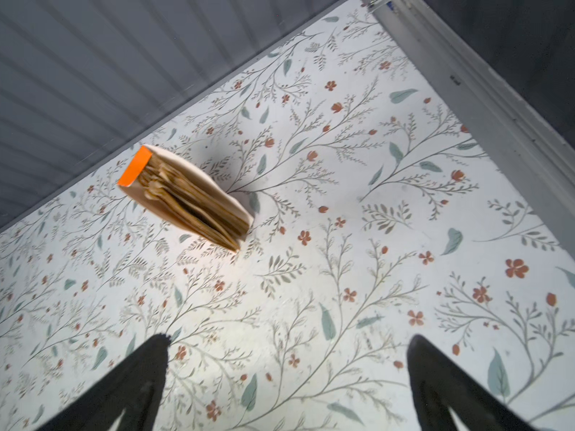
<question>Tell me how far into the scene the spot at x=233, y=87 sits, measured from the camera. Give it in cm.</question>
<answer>42.9 centimetres.</answer>
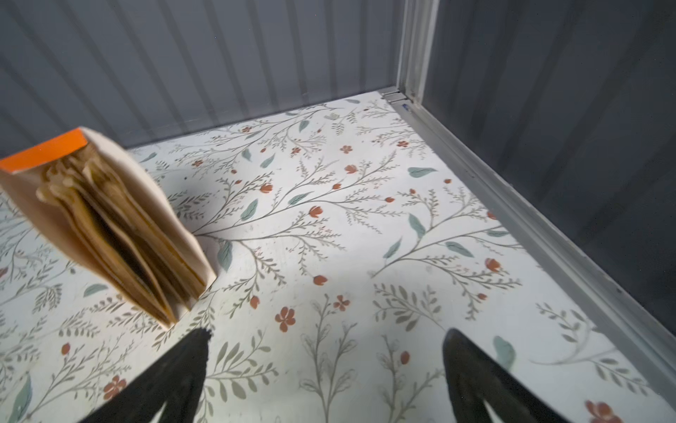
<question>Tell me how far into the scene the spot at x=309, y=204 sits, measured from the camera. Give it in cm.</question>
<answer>26.4 centimetres.</answer>
